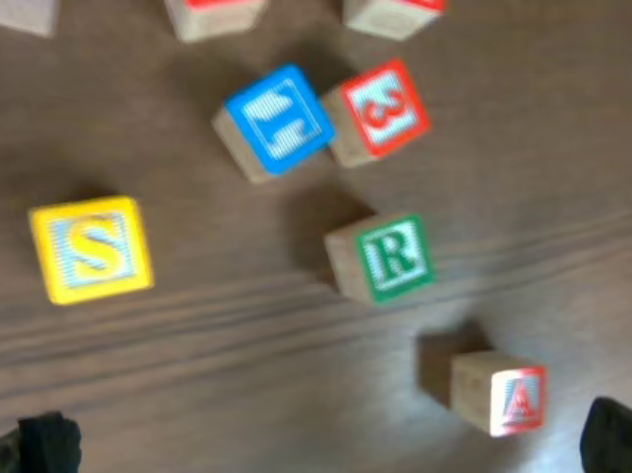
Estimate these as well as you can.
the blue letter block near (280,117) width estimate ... 3.0 cm
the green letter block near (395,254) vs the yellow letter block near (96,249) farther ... The green letter block
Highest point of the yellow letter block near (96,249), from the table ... 2.9 cm
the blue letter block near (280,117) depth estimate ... 17.4 cm
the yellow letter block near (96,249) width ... 3.3 cm
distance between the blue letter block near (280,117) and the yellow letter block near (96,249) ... 7.8 cm
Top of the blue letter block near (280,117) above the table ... 3.1 cm
